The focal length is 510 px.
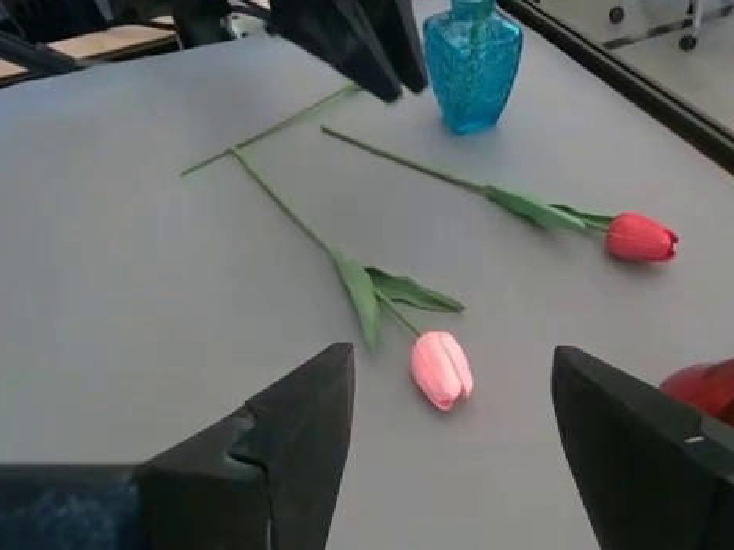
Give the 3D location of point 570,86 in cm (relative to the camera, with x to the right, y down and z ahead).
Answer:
(20.9, -19.3, 50.3)

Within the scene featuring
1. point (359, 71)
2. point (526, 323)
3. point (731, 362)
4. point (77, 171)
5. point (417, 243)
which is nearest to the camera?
point (731, 362)

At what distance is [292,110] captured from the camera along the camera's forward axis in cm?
52.8

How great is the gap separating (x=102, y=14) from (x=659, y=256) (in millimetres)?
2775

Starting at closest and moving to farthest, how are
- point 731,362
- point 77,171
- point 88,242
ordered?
point 731,362
point 88,242
point 77,171

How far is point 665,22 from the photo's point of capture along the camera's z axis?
7.297 ft

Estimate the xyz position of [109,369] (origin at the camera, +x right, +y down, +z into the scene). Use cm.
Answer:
(-17.1, 6.3, 35.3)

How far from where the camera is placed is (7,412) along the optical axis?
34.1 cm

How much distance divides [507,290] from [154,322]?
9.89 inches

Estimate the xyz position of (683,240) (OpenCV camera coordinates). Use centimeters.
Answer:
(23.6, -2.6, 35.7)

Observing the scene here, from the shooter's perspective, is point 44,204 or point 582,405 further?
point 44,204

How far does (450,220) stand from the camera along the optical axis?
1.320 ft

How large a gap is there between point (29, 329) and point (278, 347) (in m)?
0.188

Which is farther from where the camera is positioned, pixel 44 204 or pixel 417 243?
pixel 44 204

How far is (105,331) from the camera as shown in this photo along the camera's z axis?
0.374 m

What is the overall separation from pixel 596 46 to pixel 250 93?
0.373 m

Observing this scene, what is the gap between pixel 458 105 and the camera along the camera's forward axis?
44.7 cm

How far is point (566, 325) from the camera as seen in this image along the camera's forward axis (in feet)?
1.066

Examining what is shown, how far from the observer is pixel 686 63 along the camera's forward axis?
1.989 meters

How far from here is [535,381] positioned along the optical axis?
30.3 centimetres

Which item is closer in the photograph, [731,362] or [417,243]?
[731,362]

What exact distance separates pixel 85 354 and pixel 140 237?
0.364ft

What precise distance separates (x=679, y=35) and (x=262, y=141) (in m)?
2.416
